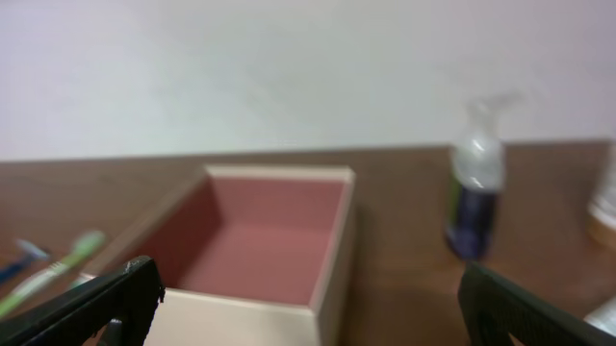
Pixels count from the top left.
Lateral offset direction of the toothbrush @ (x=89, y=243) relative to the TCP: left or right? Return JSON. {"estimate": "left"}
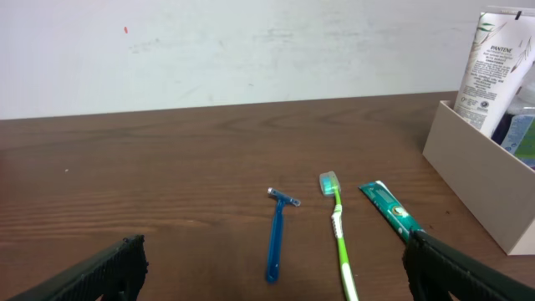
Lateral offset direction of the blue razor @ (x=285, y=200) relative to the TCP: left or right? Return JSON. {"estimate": "right"}
